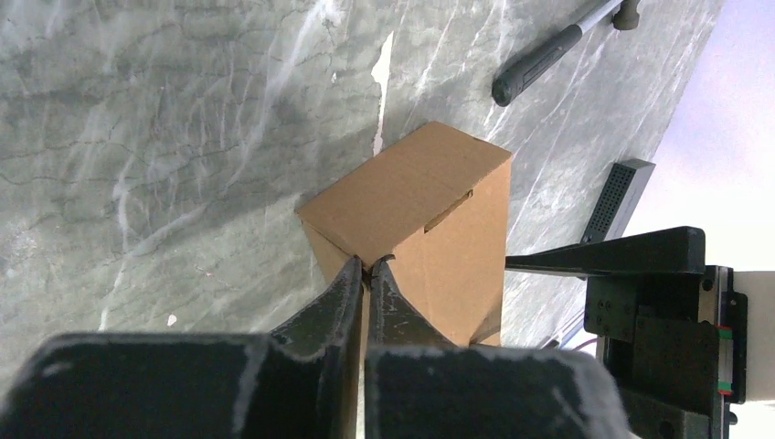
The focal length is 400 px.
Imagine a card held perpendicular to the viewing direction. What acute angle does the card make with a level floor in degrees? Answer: 52 deg
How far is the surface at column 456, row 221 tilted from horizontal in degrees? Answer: 1 deg
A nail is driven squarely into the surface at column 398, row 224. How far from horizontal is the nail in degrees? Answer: 4 deg
